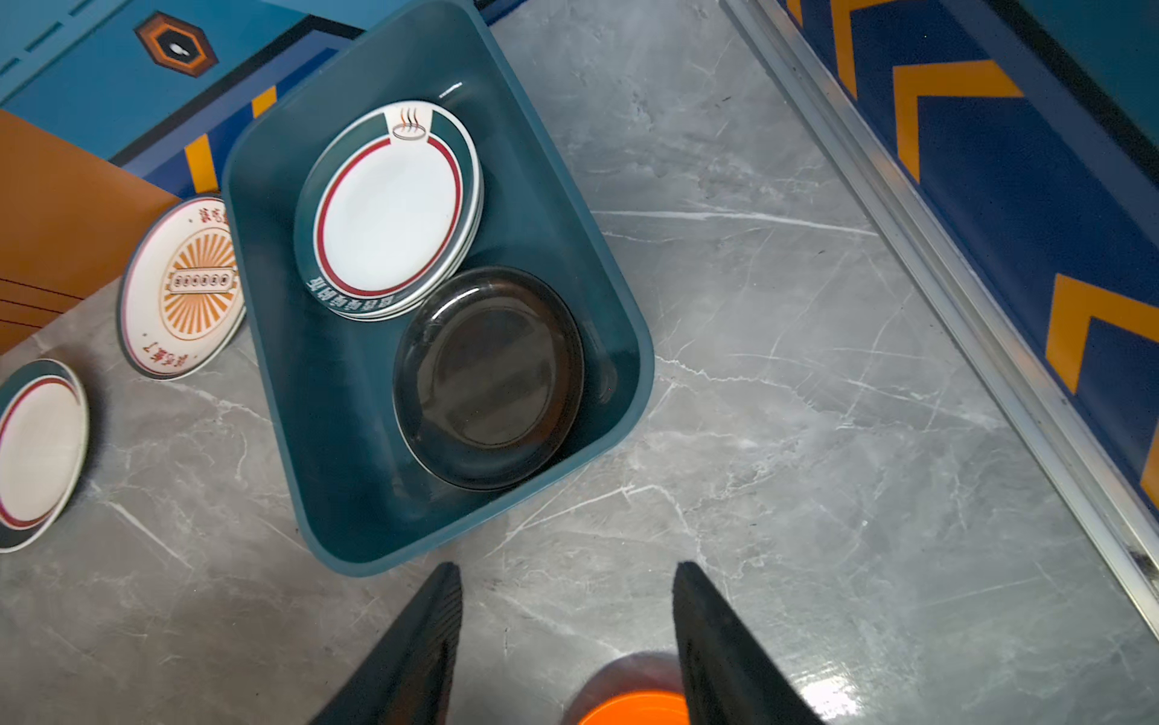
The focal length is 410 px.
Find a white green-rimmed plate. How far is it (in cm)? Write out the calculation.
Location: (392, 192)
Endpoints: (297, 260), (476, 154)
Size in the image = sqrt((476 - 297)^2 + (260 - 154)^2) = 208 px
Actual size: about 17.8 cm
Depth = focal length * actual size / size in the image = 410 * 17.8 / 208 = 35.1 cm
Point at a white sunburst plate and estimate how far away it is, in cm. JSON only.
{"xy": [183, 306], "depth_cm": 41.7}
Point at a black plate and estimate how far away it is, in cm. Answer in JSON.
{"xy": [489, 366], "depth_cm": 31.0}
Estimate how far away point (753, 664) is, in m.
0.064
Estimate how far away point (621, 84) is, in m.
0.341
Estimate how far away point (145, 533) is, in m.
0.384
